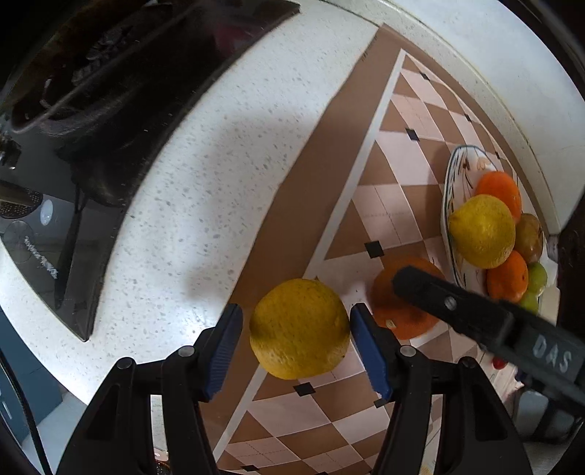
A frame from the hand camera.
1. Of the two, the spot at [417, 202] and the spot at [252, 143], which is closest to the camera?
spot at [252, 143]
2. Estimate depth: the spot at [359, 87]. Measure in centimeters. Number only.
16.0
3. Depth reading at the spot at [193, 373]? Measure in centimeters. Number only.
6.3
